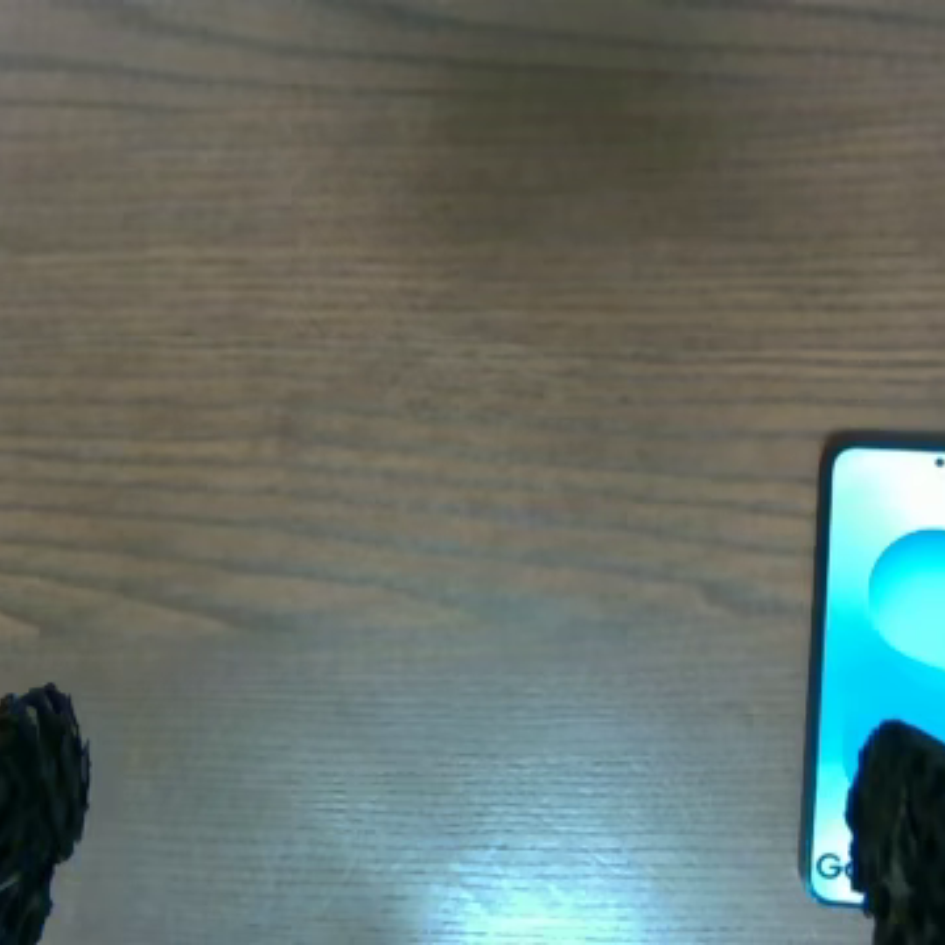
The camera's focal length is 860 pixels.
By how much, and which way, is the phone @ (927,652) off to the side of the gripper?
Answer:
15.8 cm to the right
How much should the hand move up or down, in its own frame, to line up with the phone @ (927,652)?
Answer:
11.0 cm down
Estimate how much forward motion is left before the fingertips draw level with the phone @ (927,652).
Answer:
About 16.3 cm
